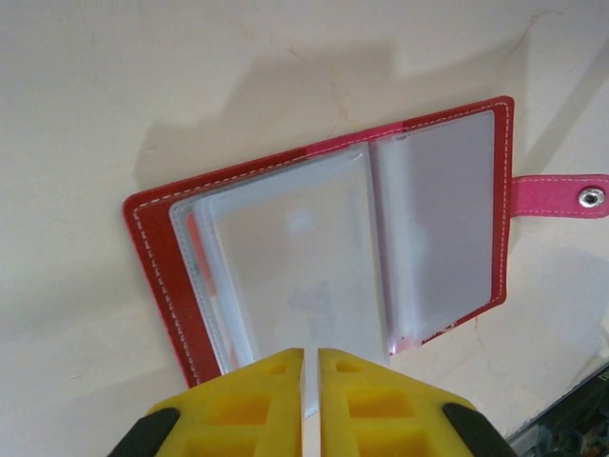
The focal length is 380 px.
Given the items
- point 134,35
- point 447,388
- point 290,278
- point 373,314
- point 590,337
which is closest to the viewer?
point 134,35

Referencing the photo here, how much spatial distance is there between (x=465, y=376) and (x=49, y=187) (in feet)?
0.724

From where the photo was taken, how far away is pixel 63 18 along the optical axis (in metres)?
0.086

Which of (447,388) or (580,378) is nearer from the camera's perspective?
(447,388)

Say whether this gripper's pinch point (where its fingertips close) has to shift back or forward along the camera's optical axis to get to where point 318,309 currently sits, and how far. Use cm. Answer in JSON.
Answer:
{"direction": "forward", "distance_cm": 3.8}

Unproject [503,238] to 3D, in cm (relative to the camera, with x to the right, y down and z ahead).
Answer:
(9.6, 0.5, 17.9)

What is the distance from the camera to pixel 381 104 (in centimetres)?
13.5

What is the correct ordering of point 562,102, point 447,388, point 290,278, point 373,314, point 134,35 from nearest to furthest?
point 134,35 < point 290,278 < point 373,314 < point 562,102 < point 447,388

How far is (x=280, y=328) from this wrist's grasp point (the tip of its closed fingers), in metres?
0.034

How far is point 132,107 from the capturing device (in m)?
0.098

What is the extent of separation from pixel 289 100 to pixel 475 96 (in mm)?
88

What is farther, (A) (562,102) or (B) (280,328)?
(A) (562,102)

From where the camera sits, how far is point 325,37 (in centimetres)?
11.8

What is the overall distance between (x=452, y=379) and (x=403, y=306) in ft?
0.267

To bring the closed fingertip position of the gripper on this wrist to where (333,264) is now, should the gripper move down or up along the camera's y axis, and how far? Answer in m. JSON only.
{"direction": "up", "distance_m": 0.022}

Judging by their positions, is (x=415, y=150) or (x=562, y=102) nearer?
(x=415, y=150)

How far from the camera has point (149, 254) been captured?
10.5 cm

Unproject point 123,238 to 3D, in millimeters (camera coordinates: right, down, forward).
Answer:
(-51, 3, 105)

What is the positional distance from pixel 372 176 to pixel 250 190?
1.88 inches

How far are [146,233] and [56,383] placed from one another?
0.052m

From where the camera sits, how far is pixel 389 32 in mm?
129

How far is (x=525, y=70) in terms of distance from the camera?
16.8cm

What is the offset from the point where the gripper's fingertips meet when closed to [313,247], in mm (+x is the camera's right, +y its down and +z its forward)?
(1, -29, 30)

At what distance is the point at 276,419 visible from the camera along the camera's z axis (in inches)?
2.39

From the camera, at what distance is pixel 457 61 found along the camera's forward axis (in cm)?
14.7

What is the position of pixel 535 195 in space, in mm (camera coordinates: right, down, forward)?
(114, -16, 184)
